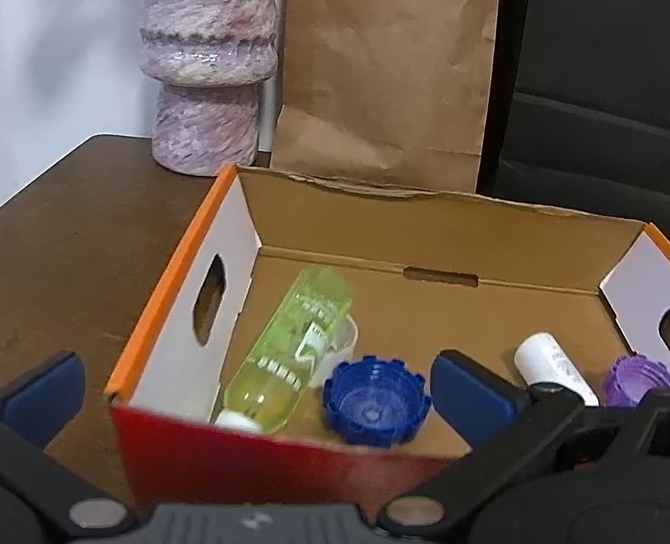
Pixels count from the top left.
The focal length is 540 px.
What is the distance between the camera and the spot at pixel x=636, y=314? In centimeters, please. Looks like 35.8 cm.
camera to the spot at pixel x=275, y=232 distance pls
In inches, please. That's 15.4 in.
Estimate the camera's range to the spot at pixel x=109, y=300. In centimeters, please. Estimated at 33.0 cm.
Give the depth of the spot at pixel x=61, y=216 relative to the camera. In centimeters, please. I'd say 40.9 cm.
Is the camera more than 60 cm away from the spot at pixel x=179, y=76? No
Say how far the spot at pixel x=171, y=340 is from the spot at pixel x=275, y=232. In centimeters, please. Estimated: 17.5 cm.
